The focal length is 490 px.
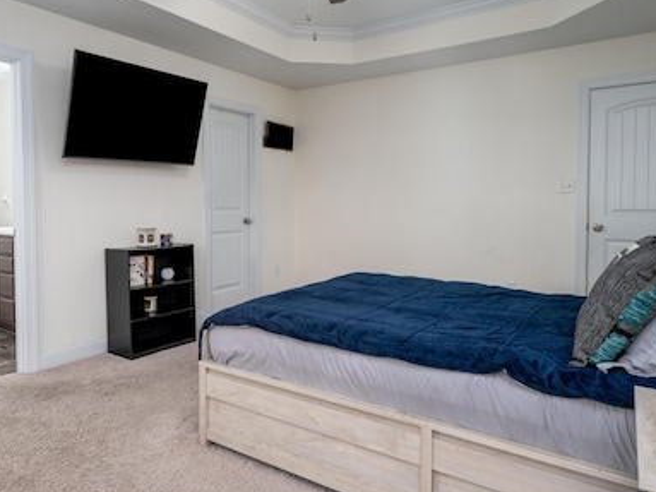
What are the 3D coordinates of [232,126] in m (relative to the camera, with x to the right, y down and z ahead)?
(-0.96, -1.19, 4.72)

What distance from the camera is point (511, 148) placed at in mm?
4515

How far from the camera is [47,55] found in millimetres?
3054

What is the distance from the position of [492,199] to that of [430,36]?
151 cm

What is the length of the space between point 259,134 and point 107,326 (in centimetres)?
245

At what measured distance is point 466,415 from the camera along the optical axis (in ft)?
5.86

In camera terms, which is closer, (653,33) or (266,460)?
(266,460)

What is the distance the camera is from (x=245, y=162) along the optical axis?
4936 mm

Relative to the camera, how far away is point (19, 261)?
9.95 ft

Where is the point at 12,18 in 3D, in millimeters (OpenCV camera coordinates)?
(-2033, -1474, 2832)

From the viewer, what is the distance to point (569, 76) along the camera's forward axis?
4.25 m

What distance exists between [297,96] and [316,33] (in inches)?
60.1

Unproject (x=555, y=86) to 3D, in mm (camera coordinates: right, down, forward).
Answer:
(1829, -1323, 4307)

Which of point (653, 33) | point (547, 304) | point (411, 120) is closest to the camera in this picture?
point (547, 304)

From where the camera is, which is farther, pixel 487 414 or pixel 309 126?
pixel 309 126

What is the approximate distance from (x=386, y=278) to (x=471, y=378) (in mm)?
1621

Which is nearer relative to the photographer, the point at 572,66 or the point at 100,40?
the point at 100,40

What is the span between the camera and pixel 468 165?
15.4ft

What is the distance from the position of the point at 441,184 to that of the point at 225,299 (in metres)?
2.34

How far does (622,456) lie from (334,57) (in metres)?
3.84

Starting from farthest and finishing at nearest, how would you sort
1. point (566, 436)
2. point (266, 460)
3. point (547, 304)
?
point (547, 304) > point (266, 460) > point (566, 436)

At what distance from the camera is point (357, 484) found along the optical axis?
77.8 inches

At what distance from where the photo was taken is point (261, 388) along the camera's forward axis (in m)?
2.16
